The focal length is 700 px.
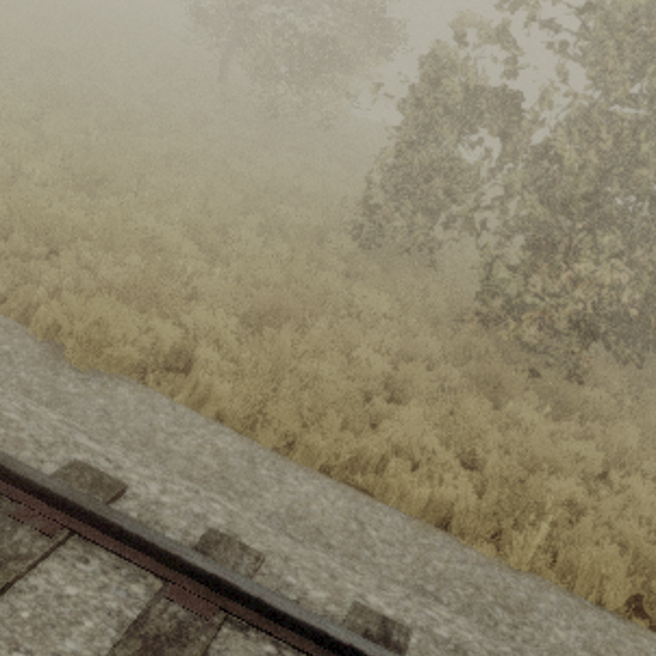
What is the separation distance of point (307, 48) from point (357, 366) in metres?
15.2

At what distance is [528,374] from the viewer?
10.1 metres

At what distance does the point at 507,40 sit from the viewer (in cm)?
1134

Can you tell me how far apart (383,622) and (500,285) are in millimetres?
6717

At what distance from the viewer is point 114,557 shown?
4.20 meters

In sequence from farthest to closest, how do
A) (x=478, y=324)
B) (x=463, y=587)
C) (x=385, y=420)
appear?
(x=478, y=324) > (x=385, y=420) > (x=463, y=587)

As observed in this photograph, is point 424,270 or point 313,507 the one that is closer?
point 313,507

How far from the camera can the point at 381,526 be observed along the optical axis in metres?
5.45

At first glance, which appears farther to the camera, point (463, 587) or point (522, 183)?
point (522, 183)

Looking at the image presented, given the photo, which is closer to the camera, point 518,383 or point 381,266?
point 518,383

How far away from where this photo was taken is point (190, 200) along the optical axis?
38.7 feet

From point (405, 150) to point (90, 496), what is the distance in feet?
28.6

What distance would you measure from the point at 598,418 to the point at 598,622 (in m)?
4.63

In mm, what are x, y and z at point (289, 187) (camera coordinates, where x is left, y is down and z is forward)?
(736, -2909, 14628)

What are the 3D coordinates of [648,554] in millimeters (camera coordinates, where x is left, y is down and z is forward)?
(-3099, 2187, 6454)

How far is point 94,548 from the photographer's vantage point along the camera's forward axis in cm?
421

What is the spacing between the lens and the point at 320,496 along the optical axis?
18.2ft

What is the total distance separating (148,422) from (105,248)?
415 centimetres

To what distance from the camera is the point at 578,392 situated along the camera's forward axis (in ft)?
30.3

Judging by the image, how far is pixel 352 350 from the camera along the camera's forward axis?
29.0 ft

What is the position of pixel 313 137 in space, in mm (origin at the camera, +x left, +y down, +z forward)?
(338, -5605, 20730)

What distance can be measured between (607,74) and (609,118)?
924 millimetres

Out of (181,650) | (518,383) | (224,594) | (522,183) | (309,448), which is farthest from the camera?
(522,183)
